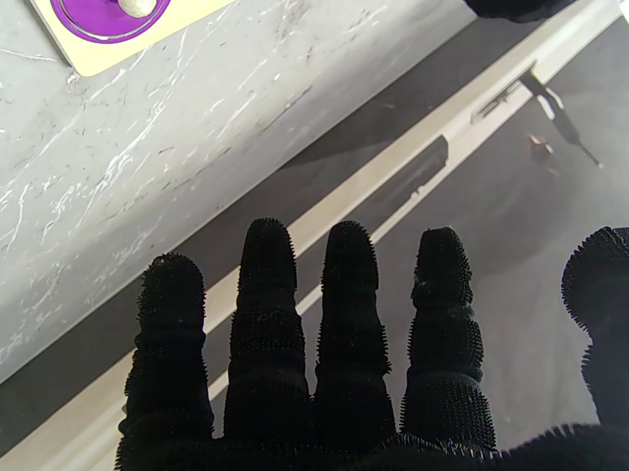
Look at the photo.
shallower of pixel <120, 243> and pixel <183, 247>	Pixel <120, 243>.
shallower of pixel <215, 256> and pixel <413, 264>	Pixel <215, 256>.
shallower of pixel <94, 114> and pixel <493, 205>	Pixel <94, 114>.
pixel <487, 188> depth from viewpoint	61.1 cm.
